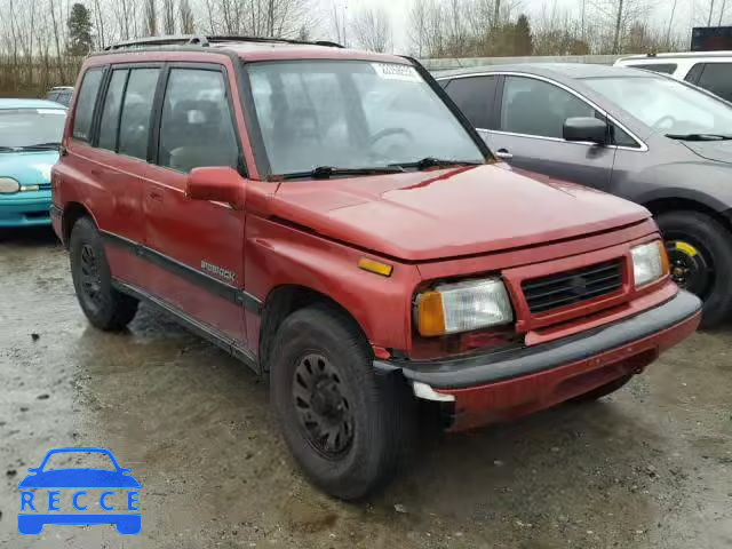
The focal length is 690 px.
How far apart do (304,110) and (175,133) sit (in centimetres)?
89

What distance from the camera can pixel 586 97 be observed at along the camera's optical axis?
5.29 m

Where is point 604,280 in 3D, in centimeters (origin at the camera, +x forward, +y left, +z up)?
(286, -98, -3)

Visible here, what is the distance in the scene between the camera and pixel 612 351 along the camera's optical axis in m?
2.71

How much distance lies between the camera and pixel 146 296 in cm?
424

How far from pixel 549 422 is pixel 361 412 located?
141 centimetres

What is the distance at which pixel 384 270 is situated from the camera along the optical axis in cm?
250

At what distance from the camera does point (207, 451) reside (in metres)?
3.39

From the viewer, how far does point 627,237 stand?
9.77 feet

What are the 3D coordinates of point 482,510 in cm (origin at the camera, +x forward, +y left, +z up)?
(290, -49, -99)

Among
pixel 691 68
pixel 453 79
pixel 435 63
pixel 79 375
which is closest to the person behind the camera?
pixel 79 375

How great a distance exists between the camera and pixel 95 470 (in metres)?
3.22

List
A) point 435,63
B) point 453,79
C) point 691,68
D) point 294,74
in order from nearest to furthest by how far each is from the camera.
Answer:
1. point 294,74
2. point 453,79
3. point 691,68
4. point 435,63

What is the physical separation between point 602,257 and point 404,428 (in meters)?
1.06

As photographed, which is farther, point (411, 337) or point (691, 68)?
point (691, 68)

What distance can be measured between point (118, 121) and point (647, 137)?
365 centimetres

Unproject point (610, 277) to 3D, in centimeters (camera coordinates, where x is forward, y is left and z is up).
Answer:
(288, -102, -1)

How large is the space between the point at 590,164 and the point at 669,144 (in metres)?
0.55

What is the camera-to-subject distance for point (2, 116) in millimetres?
8805

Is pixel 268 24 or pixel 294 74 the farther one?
pixel 268 24

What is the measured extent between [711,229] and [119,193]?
385 centimetres

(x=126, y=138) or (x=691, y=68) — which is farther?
(x=691, y=68)

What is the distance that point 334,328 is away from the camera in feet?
8.92
